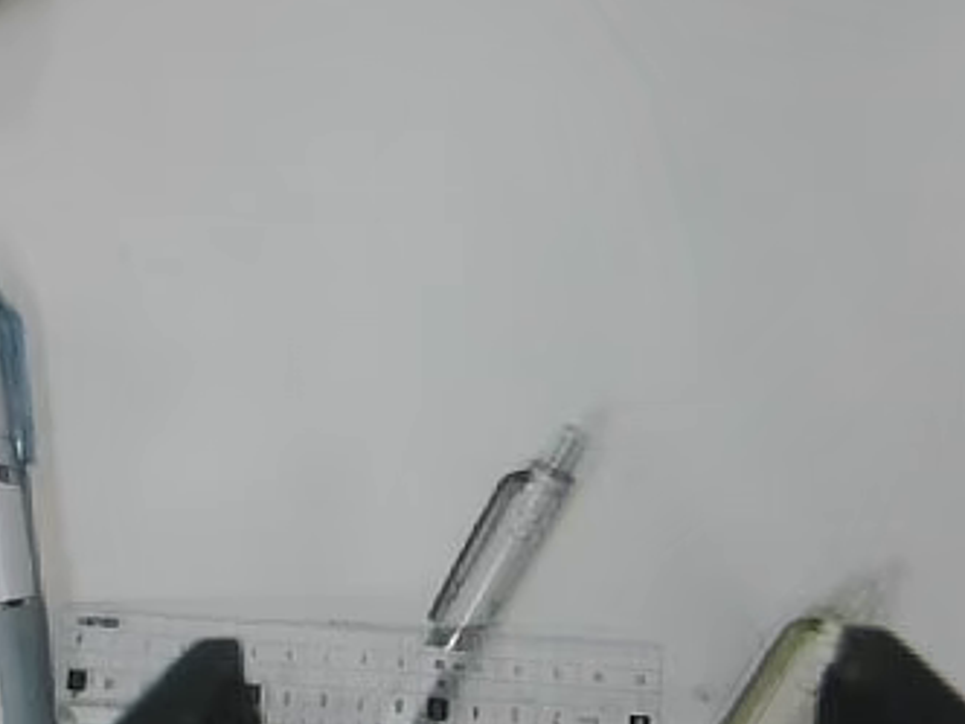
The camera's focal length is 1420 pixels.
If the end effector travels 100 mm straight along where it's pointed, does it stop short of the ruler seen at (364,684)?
Yes.
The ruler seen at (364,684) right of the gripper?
No.
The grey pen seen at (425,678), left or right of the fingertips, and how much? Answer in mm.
left: 22
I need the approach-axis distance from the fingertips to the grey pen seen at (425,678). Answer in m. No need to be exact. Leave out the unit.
0.19
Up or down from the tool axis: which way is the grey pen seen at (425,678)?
down
